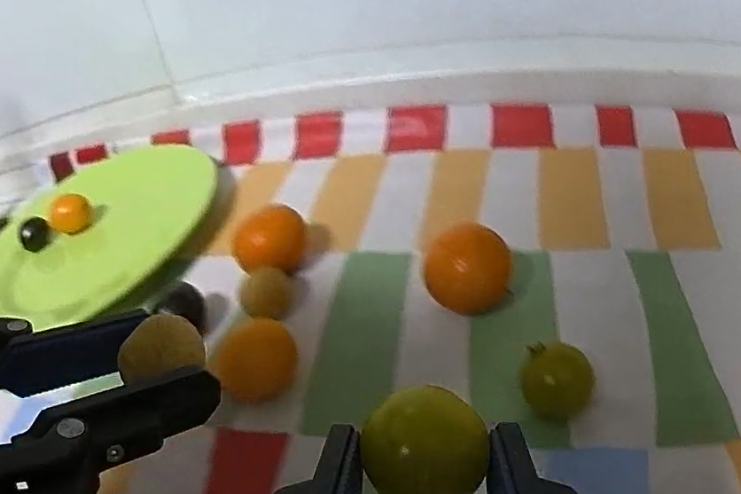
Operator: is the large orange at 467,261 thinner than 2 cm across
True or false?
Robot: False
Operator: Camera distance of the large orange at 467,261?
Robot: The camera is 23.1 cm from the large orange at 467,261.
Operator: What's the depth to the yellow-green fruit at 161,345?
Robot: It's 14.3 cm away.
